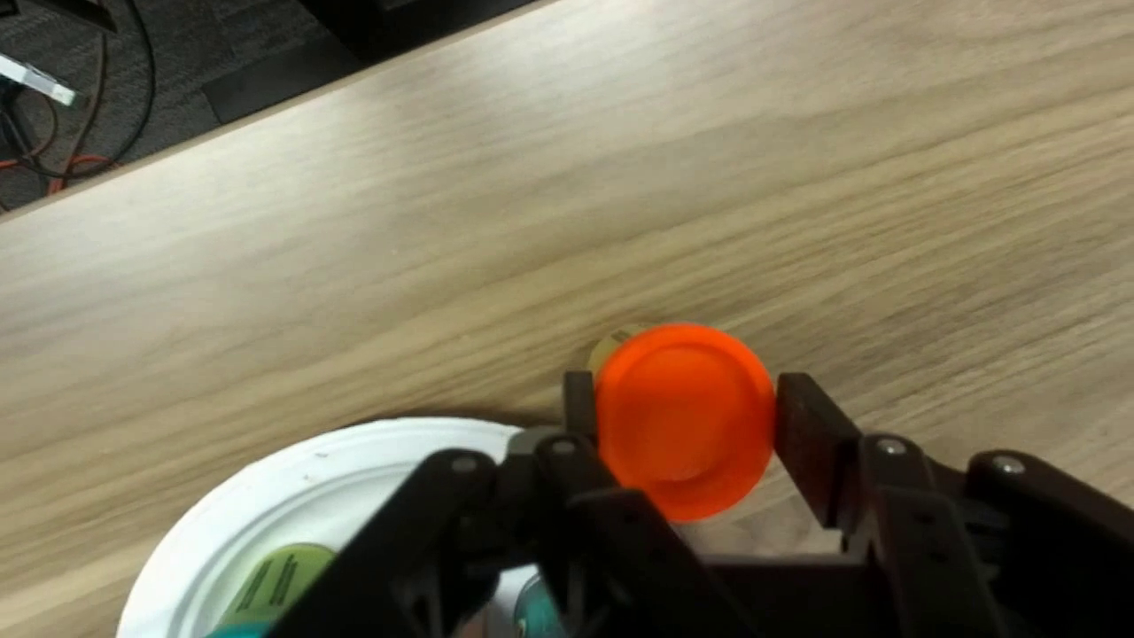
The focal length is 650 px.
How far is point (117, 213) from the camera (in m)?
0.213
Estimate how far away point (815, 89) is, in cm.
22.8
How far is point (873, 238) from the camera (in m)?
0.242
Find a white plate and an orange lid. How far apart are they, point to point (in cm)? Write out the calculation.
White plate: at (308, 493), depth ~ 22.2 cm
Orange lid: at (683, 391), depth ~ 16.8 cm
Offset across the image ~ 12.5 cm
Depth offset = 22.2 - 16.8 = 5.4 cm
Straight-line distance = sqrt(offset across the image**2 + depth offset**2) = sqrt(12.5**2 + 5.4**2) = 13.6 cm
